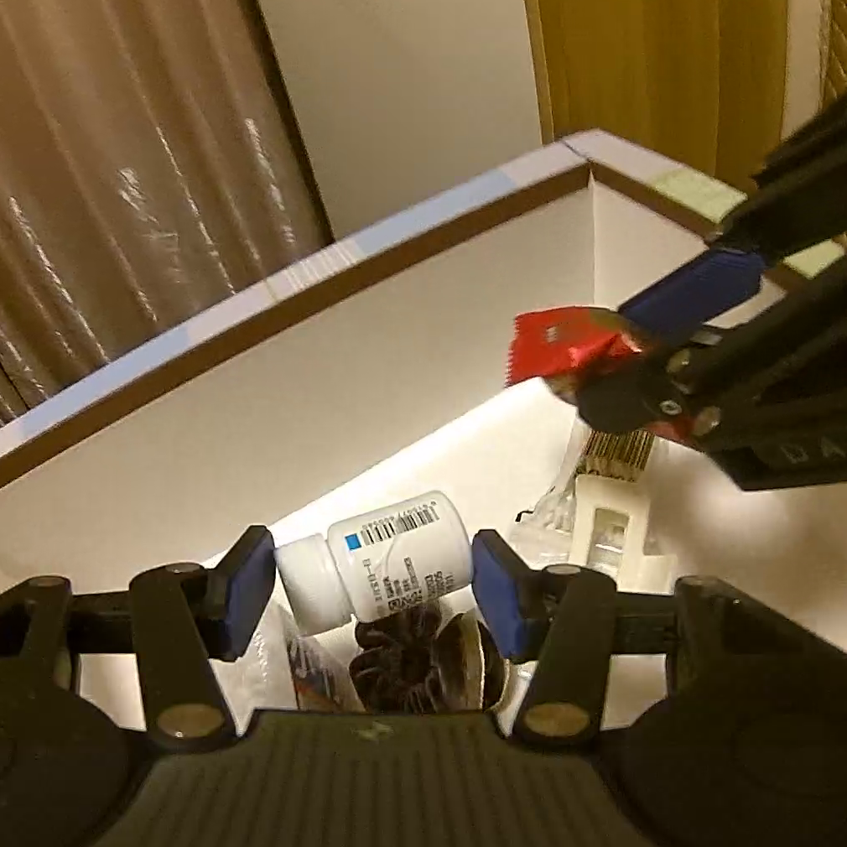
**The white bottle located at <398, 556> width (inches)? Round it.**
Just about 1 inch.

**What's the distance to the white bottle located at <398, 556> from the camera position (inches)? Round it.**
Depth: 6 inches.

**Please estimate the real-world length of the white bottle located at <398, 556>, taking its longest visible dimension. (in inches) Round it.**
It's 2 inches long.

